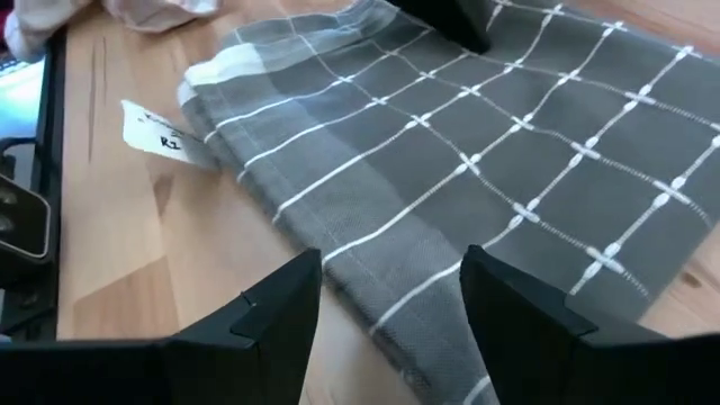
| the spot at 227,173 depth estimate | 198 mm. |
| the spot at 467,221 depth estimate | 147 mm. |
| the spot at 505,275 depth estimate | 84 mm. |
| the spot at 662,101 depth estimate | 150 mm. |
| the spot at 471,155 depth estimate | 164 mm. |
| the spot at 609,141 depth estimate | 150 mm. |
